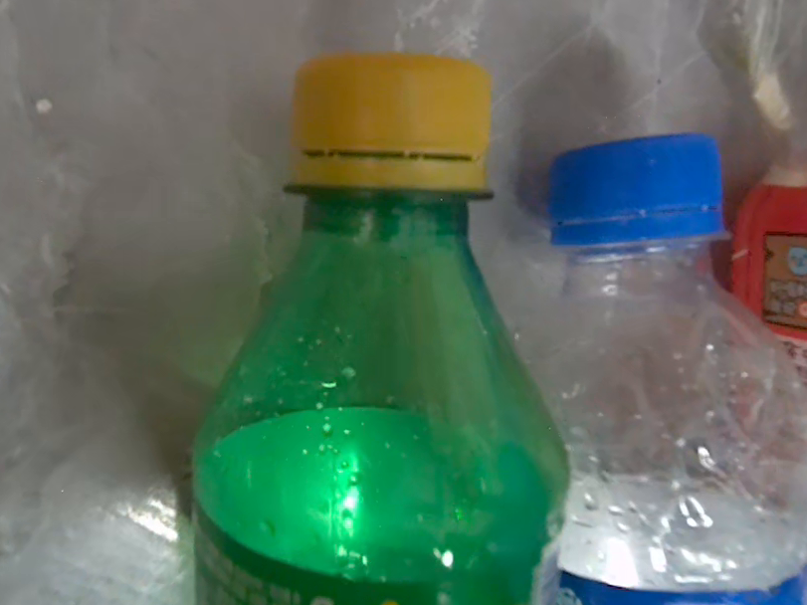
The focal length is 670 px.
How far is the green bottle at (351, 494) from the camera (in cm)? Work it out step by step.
True size ≈ 5.4 cm
Opposite edges: (195, 494), (562, 494)
Apparent size = 562 - 195 = 367 px
Depth = focal length × true size / apparent size = 670 × 5.4 / 367 = 9.9 cm
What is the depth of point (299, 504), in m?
0.090
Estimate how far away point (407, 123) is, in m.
0.091
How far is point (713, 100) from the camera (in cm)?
15.6
